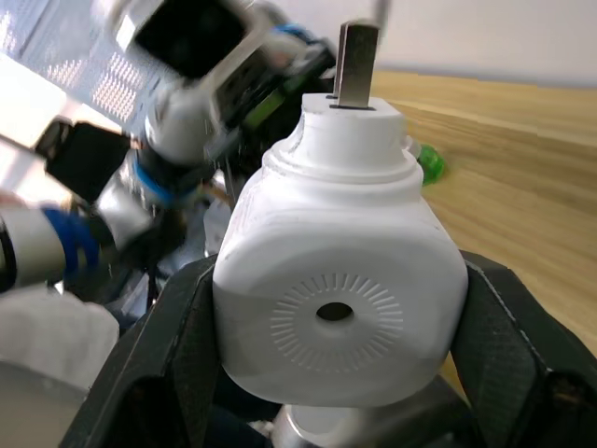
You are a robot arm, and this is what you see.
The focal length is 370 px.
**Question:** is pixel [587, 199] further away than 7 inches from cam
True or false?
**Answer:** true

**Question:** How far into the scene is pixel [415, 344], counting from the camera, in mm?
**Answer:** about 85 millimeters

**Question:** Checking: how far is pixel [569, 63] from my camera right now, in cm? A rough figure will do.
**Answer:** about 34 centimeters

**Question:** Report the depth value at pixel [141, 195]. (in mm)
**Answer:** about 309 millimeters

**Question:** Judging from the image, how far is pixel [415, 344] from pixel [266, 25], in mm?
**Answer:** about 153 millimeters

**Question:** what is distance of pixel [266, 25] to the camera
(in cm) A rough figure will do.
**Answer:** about 17 centimeters

